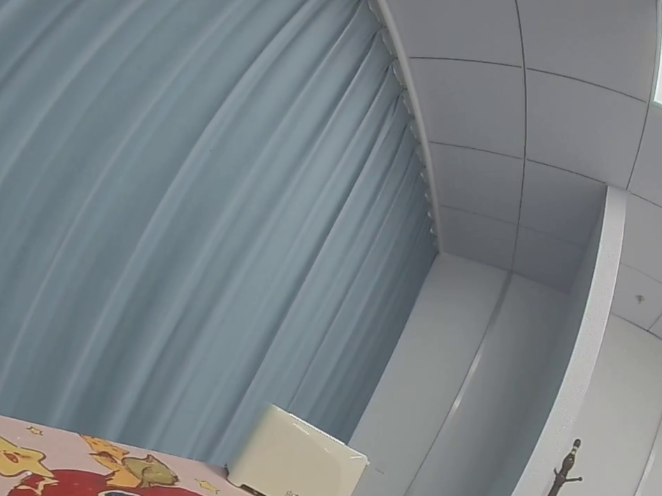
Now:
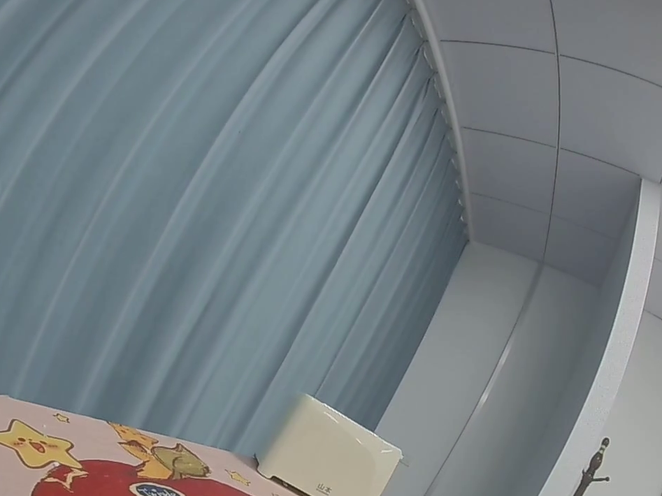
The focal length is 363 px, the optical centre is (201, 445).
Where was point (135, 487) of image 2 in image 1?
[103, 495]
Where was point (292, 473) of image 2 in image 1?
[261, 482]
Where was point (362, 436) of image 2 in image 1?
[330, 445]
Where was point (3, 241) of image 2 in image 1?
out of view
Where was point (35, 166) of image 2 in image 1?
[11, 185]
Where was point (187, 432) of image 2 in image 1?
[163, 444]
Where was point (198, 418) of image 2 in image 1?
[173, 430]
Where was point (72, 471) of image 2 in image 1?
[44, 479]
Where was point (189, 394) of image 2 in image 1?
[164, 407]
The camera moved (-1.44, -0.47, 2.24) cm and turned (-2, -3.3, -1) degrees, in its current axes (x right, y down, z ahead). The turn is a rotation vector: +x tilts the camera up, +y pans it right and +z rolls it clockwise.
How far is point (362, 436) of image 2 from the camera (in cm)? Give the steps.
In image 1: (330, 445)
Lens distortion: too large to triangulate
Depth by eye ≈ 60.3 cm
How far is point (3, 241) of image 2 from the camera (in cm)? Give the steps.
In image 1: out of view, so can't triangulate
Depth by eye ≈ 65.1 cm
